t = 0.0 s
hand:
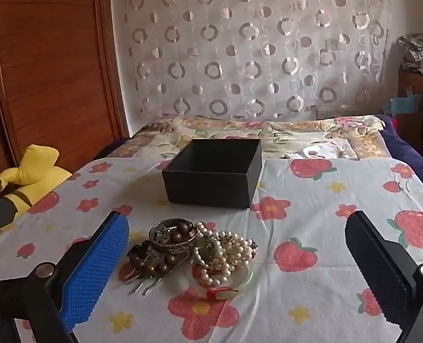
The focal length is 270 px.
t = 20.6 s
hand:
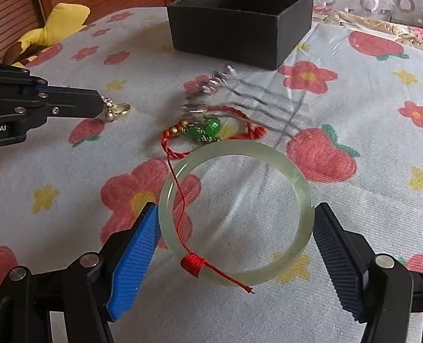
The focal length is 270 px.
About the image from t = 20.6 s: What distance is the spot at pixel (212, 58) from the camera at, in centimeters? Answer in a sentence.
The spot at pixel (212, 58) appears at a camera distance of 25.8 cm.
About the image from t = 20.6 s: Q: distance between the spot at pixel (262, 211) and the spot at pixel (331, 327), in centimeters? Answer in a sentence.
The segment joining the spot at pixel (262, 211) and the spot at pixel (331, 327) has a length of 7.3 cm.
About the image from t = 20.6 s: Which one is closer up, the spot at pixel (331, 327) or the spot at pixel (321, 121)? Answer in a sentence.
For the spot at pixel (331, 327) versus the spot at pixel (321, 121), closer to the camera is the spot at pixel (331, 327).
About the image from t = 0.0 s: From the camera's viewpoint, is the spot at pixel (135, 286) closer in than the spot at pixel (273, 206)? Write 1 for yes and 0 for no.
1
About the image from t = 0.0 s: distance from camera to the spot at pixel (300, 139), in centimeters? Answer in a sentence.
The camera sees the spot at pixel (300, 139) at a depth of 122.1 cm.
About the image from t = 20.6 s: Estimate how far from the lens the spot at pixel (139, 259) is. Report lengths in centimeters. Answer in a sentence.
The depth of the spot at pixel (139, 259) is 9.4 cm.
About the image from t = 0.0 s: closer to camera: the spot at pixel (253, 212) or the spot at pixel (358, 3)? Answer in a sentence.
The nearer to the camera, of the spot at pixel (253, 212) and the spot at pixel (358, 3), is the spot at pixel (253, 212).
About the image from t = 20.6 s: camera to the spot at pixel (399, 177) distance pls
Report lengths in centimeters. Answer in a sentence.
In camera coordinates, the spot at pixel (399, 177) has a depth of 14.2 cm.
